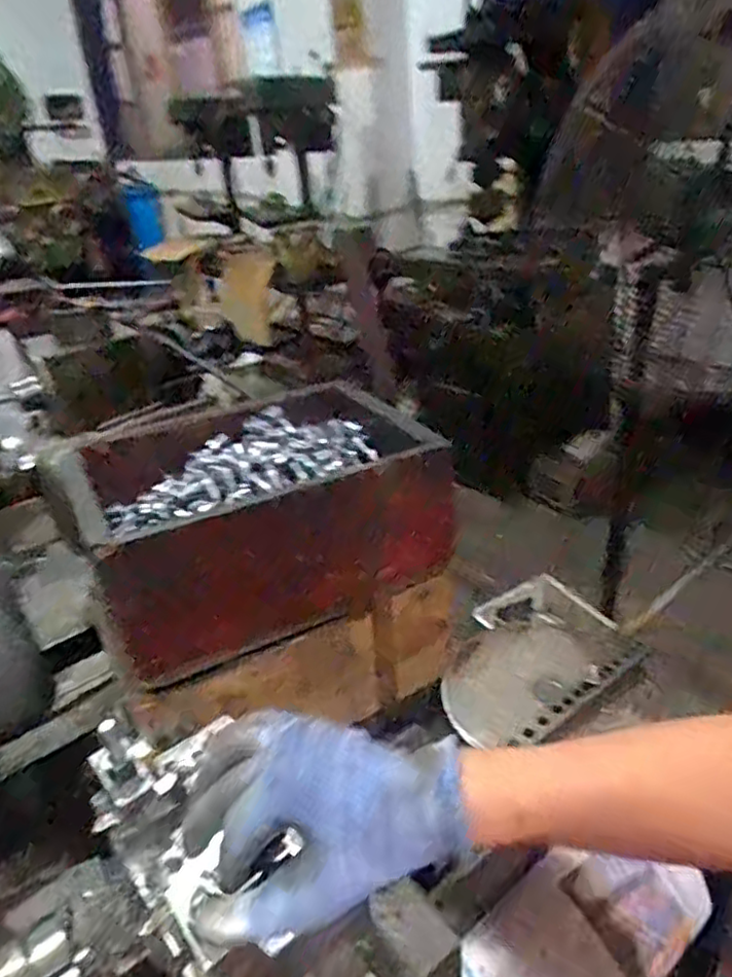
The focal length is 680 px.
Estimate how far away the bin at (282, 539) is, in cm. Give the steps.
Edges: (95, 580), (448, 443)
Actual span ≈ 40.6 cm
Span in pixels = √((448 - 95)² + (580 - 443)²) = 379 px
Distance from the camera = focal length × actual span / span in pixels = 680 × 40.6 / 379 = 72.8 cm
